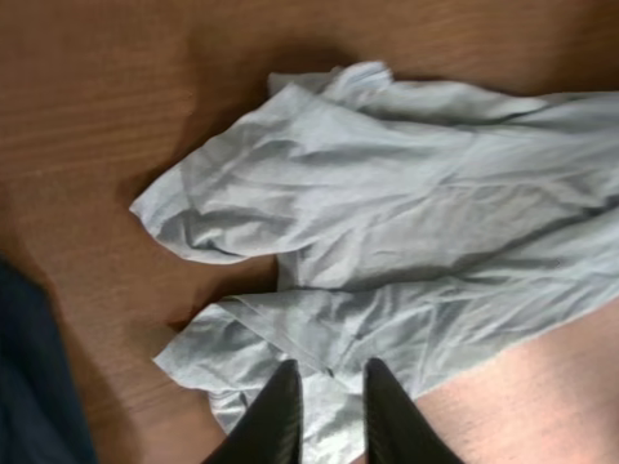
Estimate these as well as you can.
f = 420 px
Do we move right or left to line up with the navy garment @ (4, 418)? Left, I think.
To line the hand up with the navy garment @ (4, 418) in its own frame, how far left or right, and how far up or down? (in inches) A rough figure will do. The gripper should go 7 inches to the left and 4 inches down.
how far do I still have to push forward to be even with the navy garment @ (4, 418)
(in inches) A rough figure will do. 3 inches along the approach axis.
